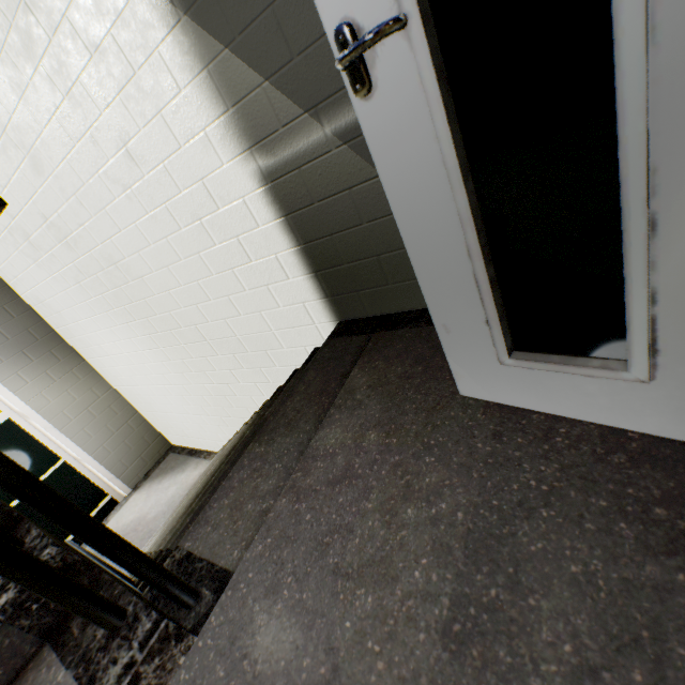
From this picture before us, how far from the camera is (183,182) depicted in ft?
6.27

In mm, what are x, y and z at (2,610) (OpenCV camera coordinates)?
(-807, 636, 813)

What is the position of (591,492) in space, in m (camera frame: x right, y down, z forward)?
(0.57, 0.34, 0.78)

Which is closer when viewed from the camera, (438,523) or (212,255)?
(438,523)

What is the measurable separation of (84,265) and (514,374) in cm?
347

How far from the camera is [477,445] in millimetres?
1001

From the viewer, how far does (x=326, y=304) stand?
2.04 meters

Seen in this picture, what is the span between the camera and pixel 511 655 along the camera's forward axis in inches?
24.7

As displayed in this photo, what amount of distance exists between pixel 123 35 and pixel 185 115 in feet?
1.22

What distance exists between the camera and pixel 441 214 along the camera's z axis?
79 centimetres

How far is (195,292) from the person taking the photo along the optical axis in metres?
2.53

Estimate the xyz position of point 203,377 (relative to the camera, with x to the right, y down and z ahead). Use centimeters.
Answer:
(-137, 34, 338)

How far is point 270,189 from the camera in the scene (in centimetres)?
171

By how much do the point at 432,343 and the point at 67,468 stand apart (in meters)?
5.18

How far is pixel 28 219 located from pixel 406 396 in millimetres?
3511

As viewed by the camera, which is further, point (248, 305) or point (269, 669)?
point (248, 305)

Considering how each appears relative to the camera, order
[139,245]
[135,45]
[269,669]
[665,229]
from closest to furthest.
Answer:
[665,229] < [269,669] < [135,45] < [139,245]

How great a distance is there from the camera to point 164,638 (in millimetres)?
844

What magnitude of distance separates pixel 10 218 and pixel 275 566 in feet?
12.5

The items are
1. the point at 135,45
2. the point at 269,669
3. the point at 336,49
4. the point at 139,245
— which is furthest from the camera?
the point at 139,245

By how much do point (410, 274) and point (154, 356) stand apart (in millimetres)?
3001

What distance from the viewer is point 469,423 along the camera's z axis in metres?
1.08

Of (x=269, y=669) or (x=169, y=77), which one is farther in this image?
(x=169, y=77)
